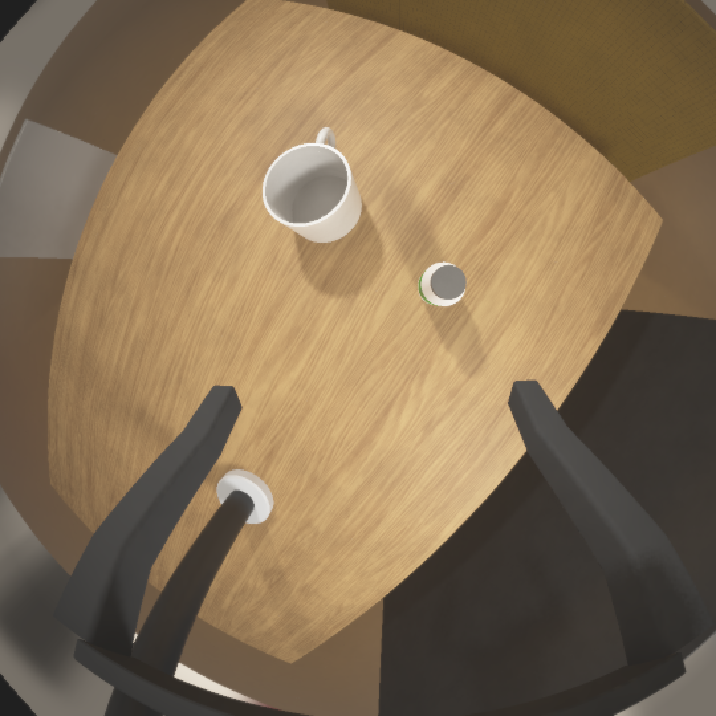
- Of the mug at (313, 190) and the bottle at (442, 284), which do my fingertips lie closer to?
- Should be the bottle.
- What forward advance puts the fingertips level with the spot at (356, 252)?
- 11.2 inches along the approach axis.
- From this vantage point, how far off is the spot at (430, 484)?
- About 16.1 inches.
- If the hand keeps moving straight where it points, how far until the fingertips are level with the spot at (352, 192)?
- Around 9.3 inches to go.
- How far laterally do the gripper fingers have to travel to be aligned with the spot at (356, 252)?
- 1.3 inches to the left, more or less.
